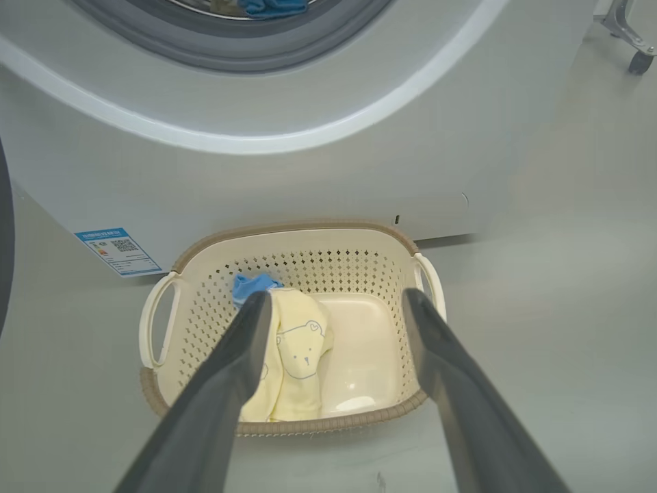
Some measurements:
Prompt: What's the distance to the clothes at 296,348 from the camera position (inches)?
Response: 12.4 in.

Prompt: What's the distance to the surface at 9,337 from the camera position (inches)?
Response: 17.4 in.

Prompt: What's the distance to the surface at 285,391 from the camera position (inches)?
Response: 11.8 in.

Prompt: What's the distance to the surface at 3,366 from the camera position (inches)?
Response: 16.4 in.

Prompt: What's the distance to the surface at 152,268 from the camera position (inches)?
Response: 18.1 in.

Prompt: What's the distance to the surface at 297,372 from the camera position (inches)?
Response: 12.1 in.

